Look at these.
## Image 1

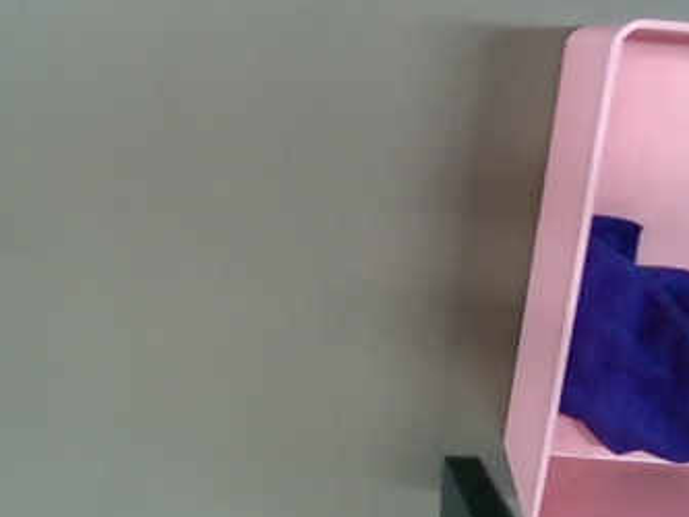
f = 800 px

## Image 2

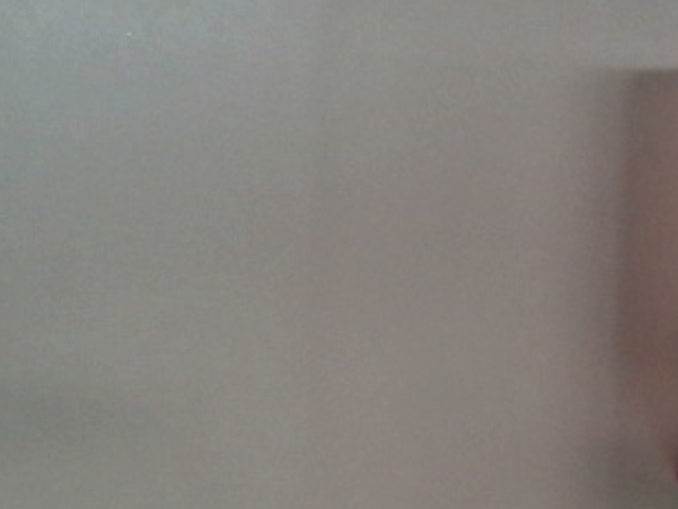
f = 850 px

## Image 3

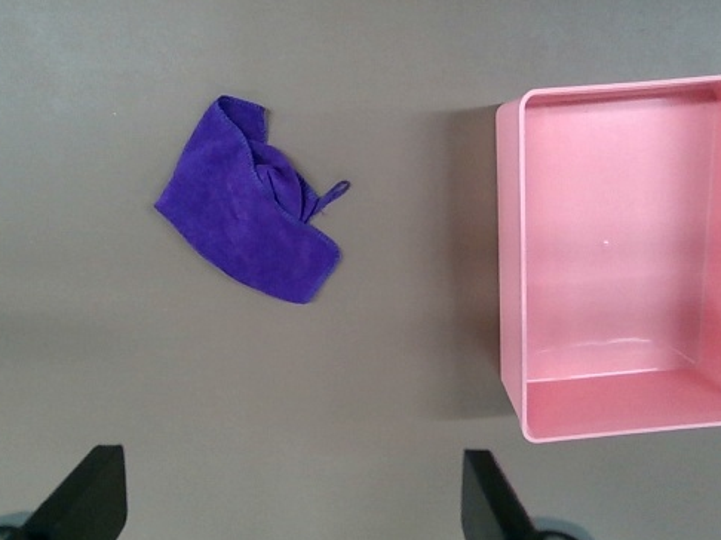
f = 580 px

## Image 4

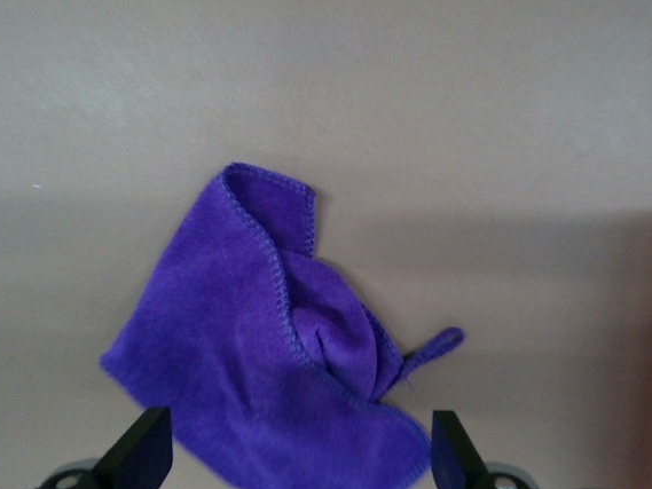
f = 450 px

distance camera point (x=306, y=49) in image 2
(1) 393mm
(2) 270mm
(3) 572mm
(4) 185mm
(3) 572mm

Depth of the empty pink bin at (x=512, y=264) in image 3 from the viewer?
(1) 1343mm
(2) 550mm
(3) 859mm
(2) 550mm

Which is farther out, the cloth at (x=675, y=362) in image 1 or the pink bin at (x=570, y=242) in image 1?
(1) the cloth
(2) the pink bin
(1) the cloth

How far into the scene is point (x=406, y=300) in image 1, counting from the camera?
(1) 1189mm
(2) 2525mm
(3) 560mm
(3) 560mm

